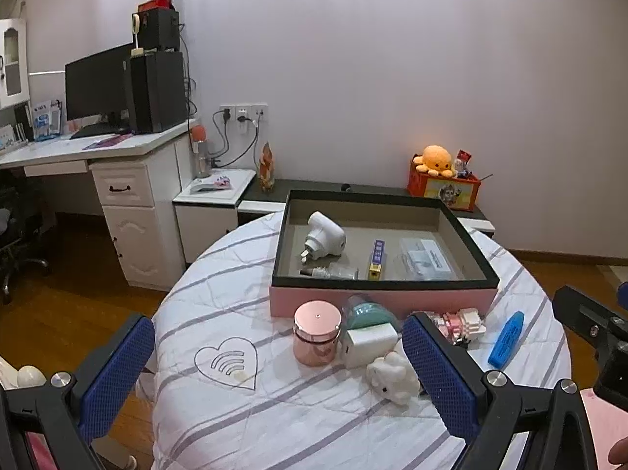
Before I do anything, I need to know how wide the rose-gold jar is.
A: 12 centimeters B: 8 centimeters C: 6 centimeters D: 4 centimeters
D
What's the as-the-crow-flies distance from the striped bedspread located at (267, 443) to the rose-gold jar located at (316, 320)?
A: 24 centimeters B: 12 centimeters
B
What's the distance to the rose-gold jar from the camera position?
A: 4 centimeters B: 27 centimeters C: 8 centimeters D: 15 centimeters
B
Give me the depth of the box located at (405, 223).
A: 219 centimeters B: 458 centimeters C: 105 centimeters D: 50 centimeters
D
